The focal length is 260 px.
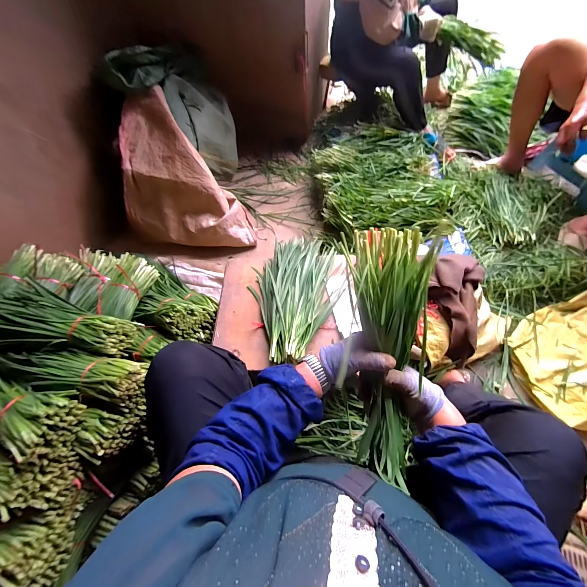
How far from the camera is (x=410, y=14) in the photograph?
113.4 centimetres

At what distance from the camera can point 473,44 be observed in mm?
1144

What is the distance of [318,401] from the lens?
42.0cm

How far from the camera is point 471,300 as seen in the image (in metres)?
0.694

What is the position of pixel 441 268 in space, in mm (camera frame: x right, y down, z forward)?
(378, -64, 674)

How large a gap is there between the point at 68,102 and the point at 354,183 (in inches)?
45.59

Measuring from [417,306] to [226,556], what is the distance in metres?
0.349

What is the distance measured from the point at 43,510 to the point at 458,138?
2.065 m

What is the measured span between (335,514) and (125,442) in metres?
0.500

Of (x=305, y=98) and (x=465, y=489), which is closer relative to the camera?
(x=465, y=489)

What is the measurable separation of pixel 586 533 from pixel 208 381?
1.061 m

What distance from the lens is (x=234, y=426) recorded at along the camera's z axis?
374mm

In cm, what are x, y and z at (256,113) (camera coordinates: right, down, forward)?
(-19.5, -95.6, 140.4)

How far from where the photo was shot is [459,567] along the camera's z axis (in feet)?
0.735

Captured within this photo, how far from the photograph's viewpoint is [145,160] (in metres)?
1.013

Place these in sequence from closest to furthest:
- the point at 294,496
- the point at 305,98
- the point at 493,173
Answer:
the point at 294,496
the point at 493,173
the point at 305,98

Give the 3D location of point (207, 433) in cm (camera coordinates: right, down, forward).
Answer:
(-12.1, 19.5, 37.0)

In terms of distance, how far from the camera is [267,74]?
1.289 meters

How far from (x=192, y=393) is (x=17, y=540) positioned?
403 mm

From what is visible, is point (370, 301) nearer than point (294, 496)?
No

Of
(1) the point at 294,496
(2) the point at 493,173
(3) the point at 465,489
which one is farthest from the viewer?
(2) the point at 493,173

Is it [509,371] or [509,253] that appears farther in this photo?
[509,253]

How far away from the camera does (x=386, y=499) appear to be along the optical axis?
322 mm
